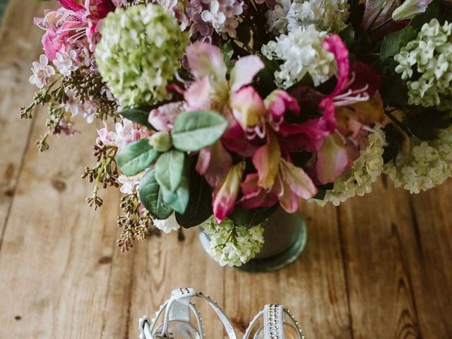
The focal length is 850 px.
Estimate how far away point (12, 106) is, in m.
1.12
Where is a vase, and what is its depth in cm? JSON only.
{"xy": [275, 243], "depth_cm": 91.2}
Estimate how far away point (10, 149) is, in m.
1.07
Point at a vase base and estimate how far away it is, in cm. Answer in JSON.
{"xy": [272, 258], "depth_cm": 93.9}
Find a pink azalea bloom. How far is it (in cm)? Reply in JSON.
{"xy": [216, 78], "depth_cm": 64.3}
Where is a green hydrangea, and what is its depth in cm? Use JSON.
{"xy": [140, 53], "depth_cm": 62.3}
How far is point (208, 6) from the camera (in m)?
0.70
